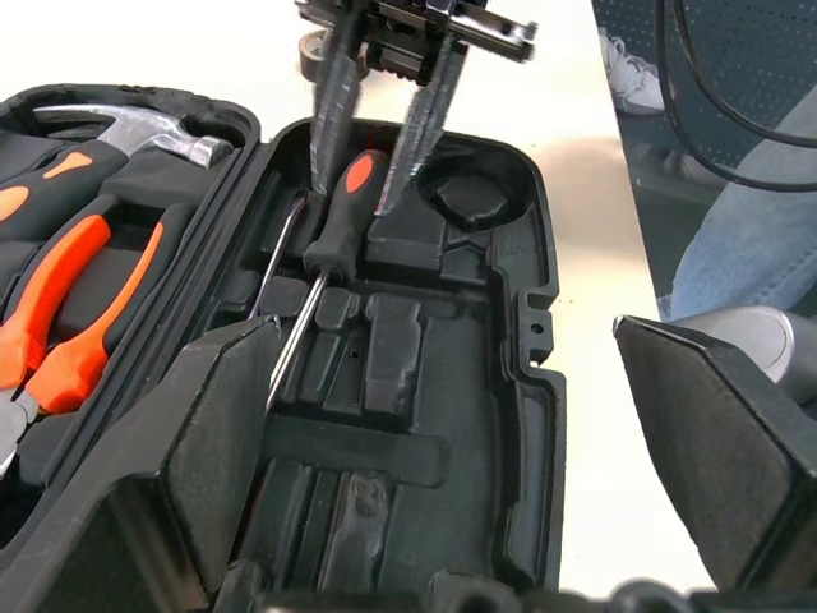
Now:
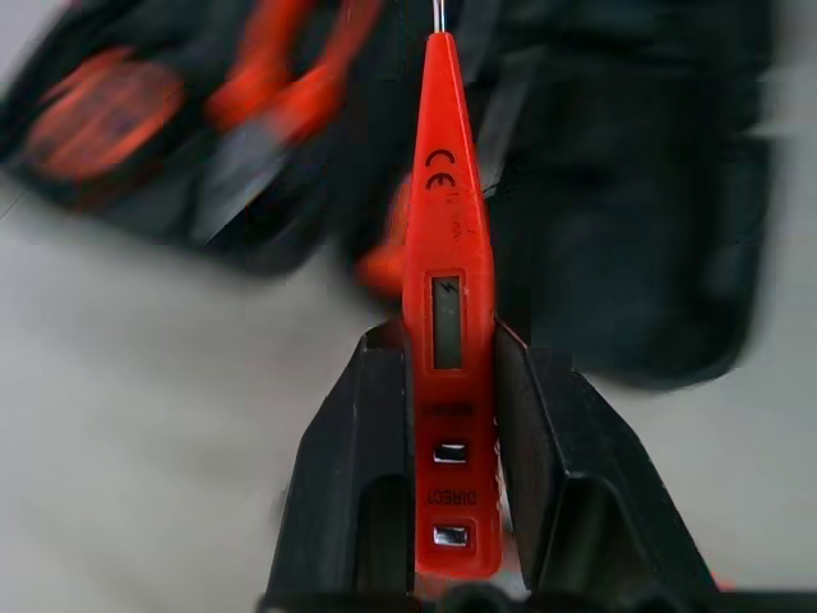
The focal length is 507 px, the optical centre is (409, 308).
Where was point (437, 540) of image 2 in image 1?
out of view
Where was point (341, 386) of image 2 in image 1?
on the gripper
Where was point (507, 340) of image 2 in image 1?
on the gripper
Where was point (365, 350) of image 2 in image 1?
on the gripper
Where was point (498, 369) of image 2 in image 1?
on the gripper
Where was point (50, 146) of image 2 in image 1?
out of view
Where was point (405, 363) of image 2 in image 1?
on the gripper
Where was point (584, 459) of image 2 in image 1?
on the gripper
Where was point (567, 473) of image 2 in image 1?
on the gripper
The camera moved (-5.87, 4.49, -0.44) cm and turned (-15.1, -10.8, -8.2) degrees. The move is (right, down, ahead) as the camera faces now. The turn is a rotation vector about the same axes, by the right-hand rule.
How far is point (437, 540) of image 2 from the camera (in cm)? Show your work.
In image 1: out of view, so can't triangulate
Estimated depth ≈ 9.4 cm
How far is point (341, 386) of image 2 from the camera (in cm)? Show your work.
In image 1: it moves with the camera, so can't triangulate
Estimated depth ≈ 7.5 cm
